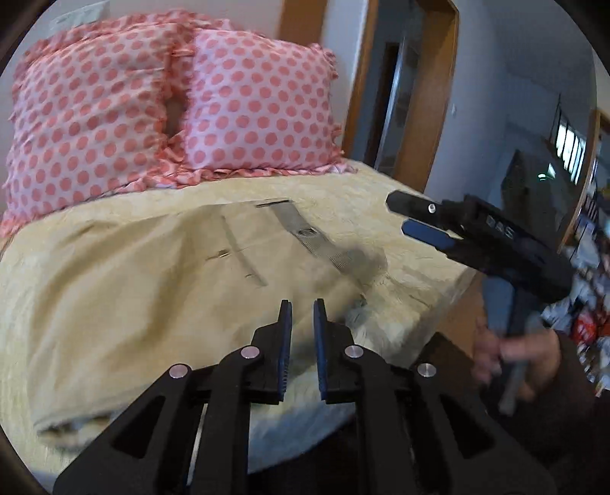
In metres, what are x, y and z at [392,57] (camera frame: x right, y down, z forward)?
(0.610, -1.324, 1.150)

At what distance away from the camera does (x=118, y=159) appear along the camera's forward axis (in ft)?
1.063

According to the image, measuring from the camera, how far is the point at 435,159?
1480 millimetres

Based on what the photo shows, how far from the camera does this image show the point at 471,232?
0.115 meters

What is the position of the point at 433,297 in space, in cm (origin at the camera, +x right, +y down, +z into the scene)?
(15.5, 6.0, 24.8)

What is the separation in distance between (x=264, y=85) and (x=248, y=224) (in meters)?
0.363

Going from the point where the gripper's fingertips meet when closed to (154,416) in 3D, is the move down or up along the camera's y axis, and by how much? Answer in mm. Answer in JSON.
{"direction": "down", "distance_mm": 16}

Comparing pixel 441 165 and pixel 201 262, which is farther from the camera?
pixel 441 165

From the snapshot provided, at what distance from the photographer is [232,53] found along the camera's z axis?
364 mm

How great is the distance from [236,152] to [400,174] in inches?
60.47

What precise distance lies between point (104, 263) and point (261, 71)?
1.577 ft

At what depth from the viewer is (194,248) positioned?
0.712 feet

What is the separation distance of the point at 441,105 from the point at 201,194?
171.0cm

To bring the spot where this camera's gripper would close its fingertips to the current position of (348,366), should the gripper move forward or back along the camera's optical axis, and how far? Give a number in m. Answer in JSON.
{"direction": "back", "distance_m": 0.058}

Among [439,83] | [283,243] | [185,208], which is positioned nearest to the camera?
[283,243]

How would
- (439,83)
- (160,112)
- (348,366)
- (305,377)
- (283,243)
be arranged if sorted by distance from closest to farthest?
1. (348,366)
2. (305,377)
3. (283,243)
4. (160,112)
5. (439,83)

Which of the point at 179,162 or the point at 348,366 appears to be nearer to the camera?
the point at 348,366

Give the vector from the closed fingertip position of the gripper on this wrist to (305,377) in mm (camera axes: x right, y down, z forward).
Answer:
(1, 57, 19)

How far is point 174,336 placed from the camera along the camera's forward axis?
0.140 meters

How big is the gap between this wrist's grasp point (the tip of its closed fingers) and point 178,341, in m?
0.092

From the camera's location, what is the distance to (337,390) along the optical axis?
0.209 feet

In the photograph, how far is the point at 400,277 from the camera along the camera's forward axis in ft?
0.893

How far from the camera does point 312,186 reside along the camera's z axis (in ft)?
1.575

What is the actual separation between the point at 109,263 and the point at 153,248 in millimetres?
50

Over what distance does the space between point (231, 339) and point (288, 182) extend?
39.7 centimetres

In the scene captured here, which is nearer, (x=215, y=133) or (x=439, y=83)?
(x=215, y=133)

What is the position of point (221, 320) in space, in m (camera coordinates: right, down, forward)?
(-0.061, 0.053, 0.159)
